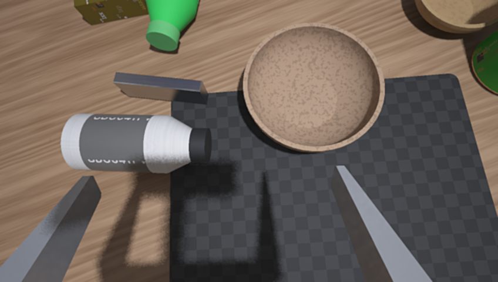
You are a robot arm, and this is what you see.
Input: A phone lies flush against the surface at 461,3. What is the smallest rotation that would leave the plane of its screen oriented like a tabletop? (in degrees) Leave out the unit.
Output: 0
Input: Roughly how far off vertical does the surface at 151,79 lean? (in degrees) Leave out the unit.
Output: 89
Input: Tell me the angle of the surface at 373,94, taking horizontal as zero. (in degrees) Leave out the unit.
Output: 76
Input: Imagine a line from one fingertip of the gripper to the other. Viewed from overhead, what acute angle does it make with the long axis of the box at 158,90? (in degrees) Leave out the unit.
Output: 10
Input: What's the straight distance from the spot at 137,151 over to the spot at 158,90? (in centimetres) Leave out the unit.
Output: 6.7
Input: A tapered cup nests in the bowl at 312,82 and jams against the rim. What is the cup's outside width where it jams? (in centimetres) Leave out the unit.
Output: 11.0
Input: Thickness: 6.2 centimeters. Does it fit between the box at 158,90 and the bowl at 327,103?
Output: No
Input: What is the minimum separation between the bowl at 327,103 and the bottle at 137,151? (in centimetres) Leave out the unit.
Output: 3.7
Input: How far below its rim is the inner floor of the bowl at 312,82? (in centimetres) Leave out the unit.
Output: 3.5
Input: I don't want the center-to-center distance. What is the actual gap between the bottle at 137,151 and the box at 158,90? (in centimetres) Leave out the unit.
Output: 2.4
